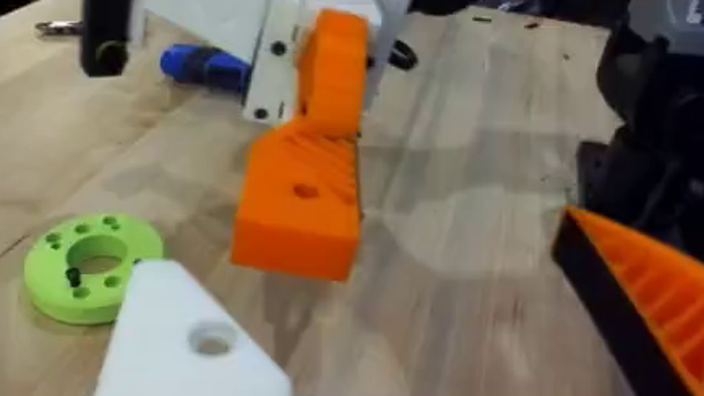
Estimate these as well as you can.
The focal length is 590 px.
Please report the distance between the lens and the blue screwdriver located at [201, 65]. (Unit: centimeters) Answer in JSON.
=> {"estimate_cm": 59.6}
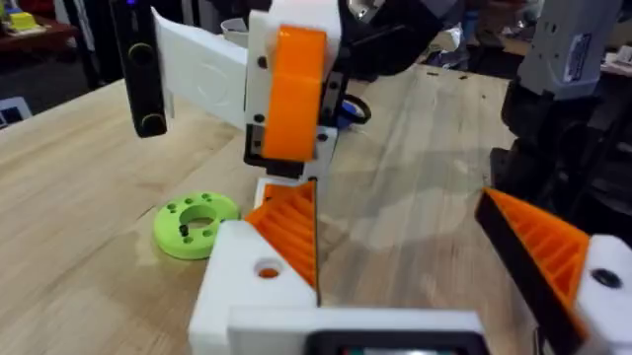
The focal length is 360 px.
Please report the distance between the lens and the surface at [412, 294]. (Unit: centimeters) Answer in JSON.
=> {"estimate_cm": 34.5}
